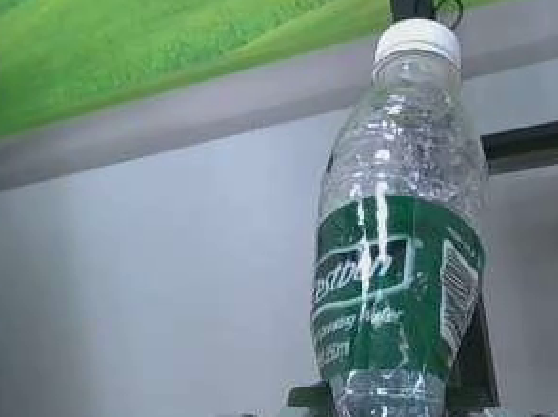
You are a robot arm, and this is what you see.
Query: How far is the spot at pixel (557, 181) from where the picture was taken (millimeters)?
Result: 866
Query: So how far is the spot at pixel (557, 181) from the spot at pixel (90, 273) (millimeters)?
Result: 714
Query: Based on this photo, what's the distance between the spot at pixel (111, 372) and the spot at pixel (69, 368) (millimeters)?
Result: 83
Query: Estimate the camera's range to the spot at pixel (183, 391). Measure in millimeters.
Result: 1117
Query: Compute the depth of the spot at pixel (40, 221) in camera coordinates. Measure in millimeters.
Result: 1227
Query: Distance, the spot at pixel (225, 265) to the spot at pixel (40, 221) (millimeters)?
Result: 344
